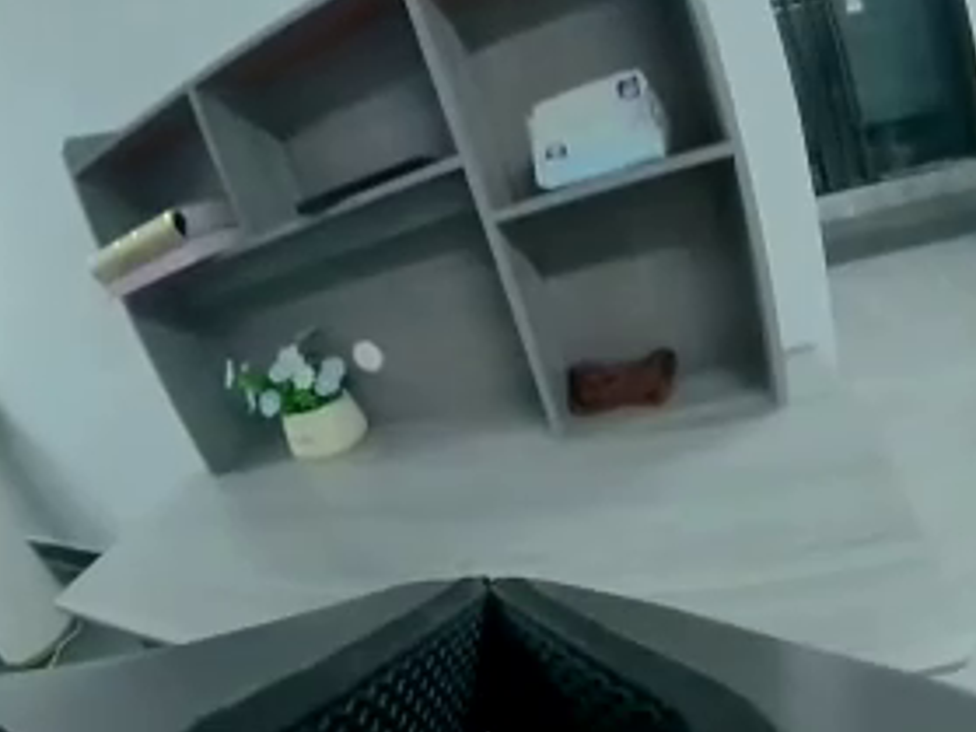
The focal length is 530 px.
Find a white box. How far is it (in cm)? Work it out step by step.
Location: (596, 134)
Endpoints: (529, 148), (663, 108)
Size in pixels = sqrt((663 - 529)^2 + (148 - 108)^2) = 140 px
Actual size ≈ 13.6 cm
Distance from the camera = focal length * actual size / size in pixels = 530 * 13.6 / 140 = 51.5 cm
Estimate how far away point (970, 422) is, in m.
1.191
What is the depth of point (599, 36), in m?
0.536
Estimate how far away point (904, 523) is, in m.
0.309
